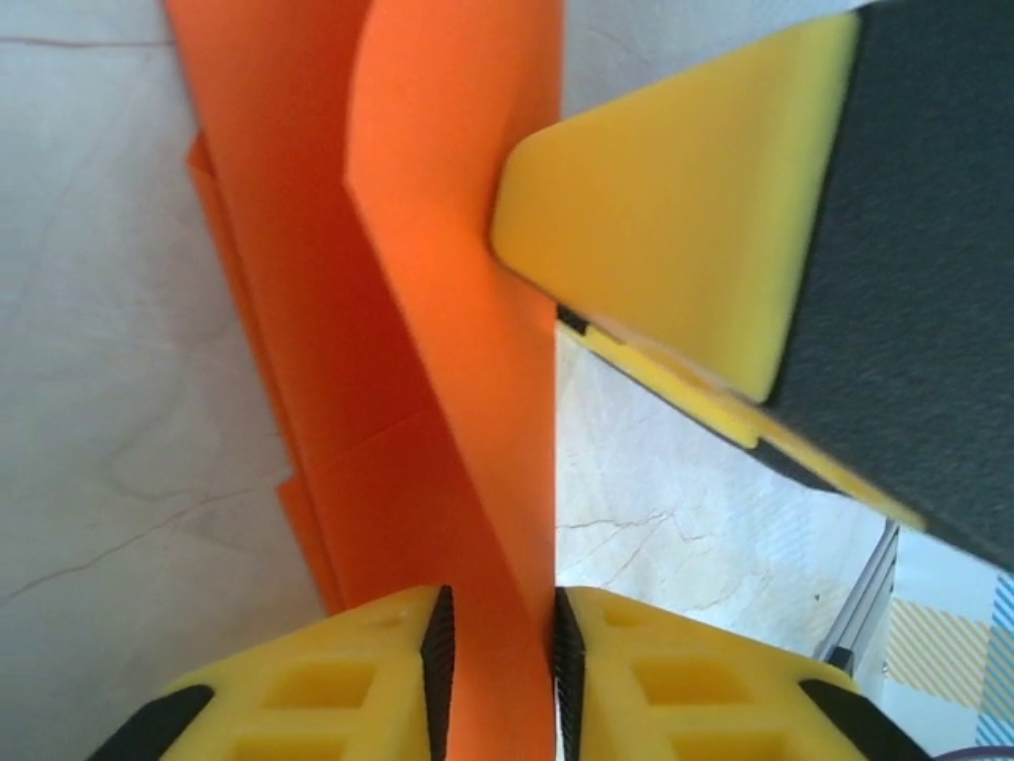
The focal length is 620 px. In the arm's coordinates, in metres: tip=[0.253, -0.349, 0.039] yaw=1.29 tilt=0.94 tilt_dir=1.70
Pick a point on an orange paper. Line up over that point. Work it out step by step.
Orange paper: pixel (403, 352)
Spot straight below the gripper: (483, 610)
Offset right in the picture ≈ -0.008 m
Offset up in the picture ≈ 0.040 m
Picture right, in the arm's axes = (cos(yaw), sin(yaw)) = (cos(1.29), sin(1.29)) = (0.277, 0.961)
Picture up, in the arm's axes = (-sin(yaw), cos(yaw)) = (-0.961, 0.277)
Move = offset right × picture right + offset up × picture up = -0.008 × (0.277, 0.961) + 0.040 × (-0.961, 0.277) = (-0.041, 0.003) m
Goal = tip + move = (0.253, -0.349) + (-0.041, 0.003) = (0.212, -0.346) m
Length of the move = √((-0.041)² + 0.003²) = 0.041 m
Lined up before the move (within 0.02 m)? 0.041 ≥ 0.02, so no
